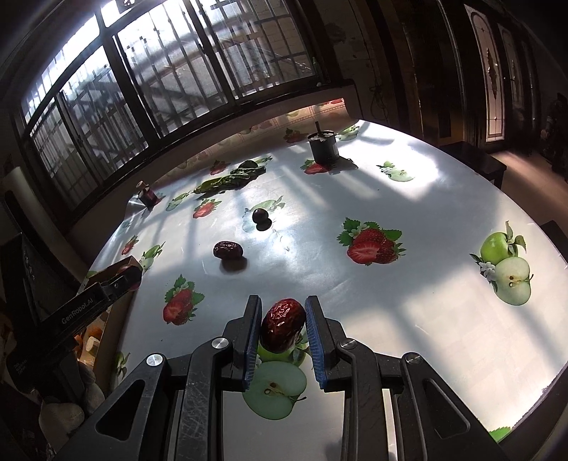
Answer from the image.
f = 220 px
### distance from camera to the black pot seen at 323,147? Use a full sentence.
The z-distance from the camera to the black pot seen at 323,147 is 0.414 m.

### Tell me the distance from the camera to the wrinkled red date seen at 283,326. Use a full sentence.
Measured from the camera, the wrinkled red date seen at 283,326 is 0.103 m away.

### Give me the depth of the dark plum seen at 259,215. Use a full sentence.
From the viewpoint of this photo, the dark plum seen at 259,215 is 0.340 m away.

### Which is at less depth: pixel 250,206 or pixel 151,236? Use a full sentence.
Of pixel 250,206 and pixel 151,236, the lower depth value goes to pixel 250,206.

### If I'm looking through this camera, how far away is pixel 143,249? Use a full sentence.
Pixel 143,249 has a depth from the camera of 0.449 m.

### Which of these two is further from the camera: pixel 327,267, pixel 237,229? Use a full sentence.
Of pixel 327,267 and pixel 237,229, the one sitting further away is pixel 237,229.

